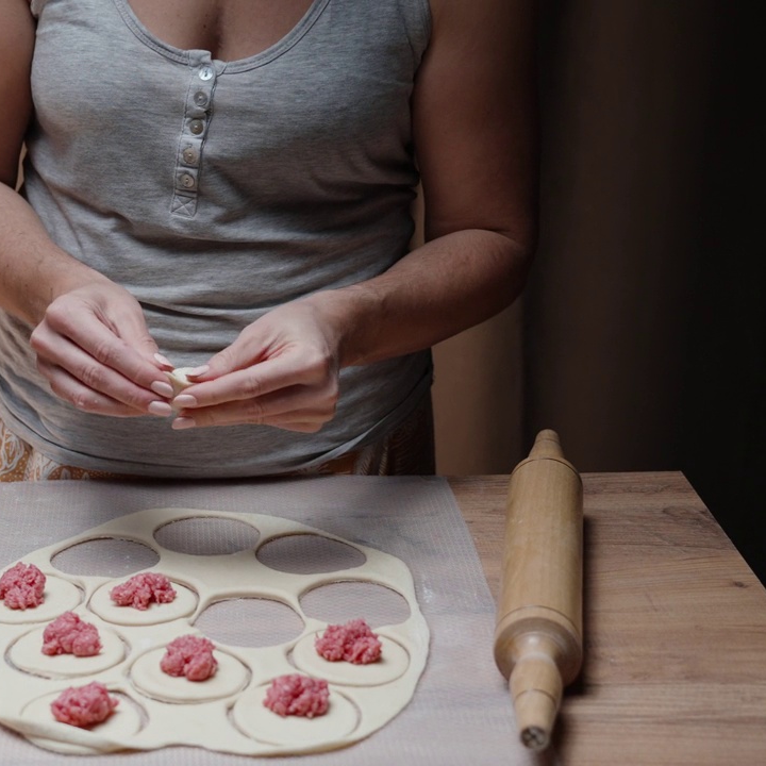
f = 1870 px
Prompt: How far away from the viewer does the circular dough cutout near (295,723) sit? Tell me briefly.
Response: I'd estimate 125cm.

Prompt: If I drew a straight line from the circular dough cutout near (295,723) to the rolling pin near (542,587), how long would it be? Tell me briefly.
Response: roughly 20cm

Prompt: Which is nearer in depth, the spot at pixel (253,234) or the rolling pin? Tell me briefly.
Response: the rolling pin

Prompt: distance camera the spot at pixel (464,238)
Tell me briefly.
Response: Approximately 163cm.

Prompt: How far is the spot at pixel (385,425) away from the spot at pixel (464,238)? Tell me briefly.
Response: Looks like 18cm.

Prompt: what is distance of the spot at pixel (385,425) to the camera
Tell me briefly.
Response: About 165cm from the camera.

